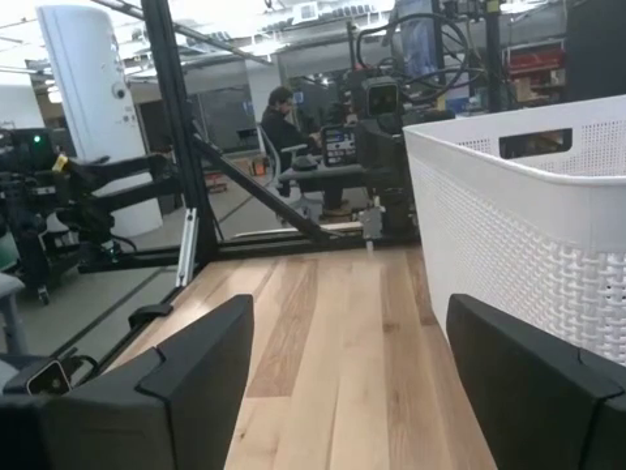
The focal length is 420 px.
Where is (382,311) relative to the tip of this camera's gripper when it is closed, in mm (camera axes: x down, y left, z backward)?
(76, -78, -422)

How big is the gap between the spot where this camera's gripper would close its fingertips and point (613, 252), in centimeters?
10.2

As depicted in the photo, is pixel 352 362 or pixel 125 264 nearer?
pixel 352 362

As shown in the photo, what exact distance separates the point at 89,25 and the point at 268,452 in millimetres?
4188

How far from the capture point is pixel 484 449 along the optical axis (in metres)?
0.308

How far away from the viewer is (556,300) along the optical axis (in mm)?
168

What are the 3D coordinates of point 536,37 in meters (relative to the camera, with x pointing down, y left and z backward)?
(-1.923, -2.177, -4.115)

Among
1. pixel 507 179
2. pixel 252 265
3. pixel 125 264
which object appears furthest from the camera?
pixel 125 264

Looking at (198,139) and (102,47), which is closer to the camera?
(198,139)

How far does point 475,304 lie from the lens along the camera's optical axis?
0.318ft

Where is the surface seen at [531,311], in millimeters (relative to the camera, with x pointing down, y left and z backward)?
(35, -101, -195)

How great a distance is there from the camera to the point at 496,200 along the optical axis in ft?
0.674

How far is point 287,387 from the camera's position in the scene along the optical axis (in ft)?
1.353

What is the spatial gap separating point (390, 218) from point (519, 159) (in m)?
0.300

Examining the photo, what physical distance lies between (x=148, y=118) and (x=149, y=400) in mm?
4924

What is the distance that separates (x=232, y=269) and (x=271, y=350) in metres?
0.303

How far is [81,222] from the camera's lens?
84.6cm

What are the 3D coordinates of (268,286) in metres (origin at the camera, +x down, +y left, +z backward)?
(0.080, 0.070, -0.656)

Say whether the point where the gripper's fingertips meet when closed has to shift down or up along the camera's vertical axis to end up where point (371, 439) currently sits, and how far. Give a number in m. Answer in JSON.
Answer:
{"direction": "down", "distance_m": 0.142}

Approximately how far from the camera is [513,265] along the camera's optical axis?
0.669ft

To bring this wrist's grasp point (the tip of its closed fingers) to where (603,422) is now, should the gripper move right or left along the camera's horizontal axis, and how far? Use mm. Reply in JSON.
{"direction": "right", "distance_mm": 30}

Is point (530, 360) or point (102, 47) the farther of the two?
point (102, 47)

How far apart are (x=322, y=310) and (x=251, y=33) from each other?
15.634 feet

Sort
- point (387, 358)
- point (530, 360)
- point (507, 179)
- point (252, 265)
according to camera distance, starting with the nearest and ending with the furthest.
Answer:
point (530, 360) < point (507, 179) < point (387, 358) < point (252, 265)

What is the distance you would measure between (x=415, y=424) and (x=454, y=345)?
0.275 metres

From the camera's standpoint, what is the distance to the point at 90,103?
3.608m

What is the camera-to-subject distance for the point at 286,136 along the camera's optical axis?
12.077 ft
